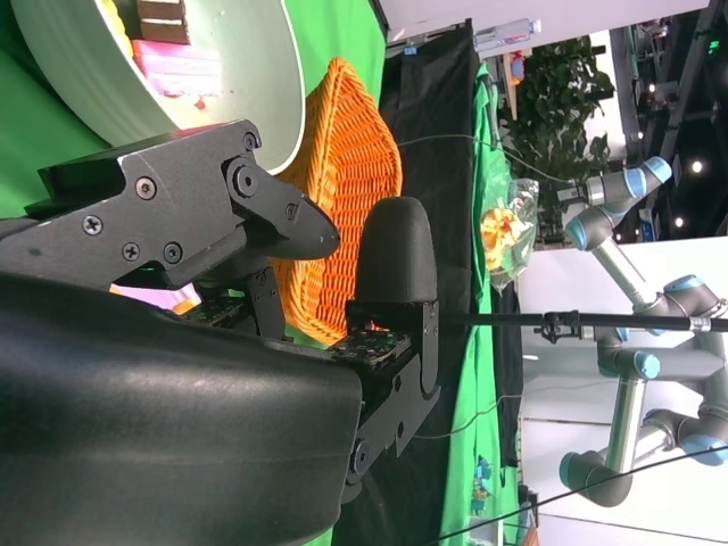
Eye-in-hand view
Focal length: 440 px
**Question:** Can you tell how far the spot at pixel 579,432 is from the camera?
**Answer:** It's roughly 1.808 m from the lens.

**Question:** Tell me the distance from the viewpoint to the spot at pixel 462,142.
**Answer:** Close to 1.106 m.

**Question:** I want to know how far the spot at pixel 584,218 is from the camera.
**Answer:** Roughly 1.534 m from the viewpoint.

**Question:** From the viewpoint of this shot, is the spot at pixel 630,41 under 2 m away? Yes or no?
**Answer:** no

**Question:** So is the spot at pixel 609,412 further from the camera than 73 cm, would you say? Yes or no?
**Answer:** yes

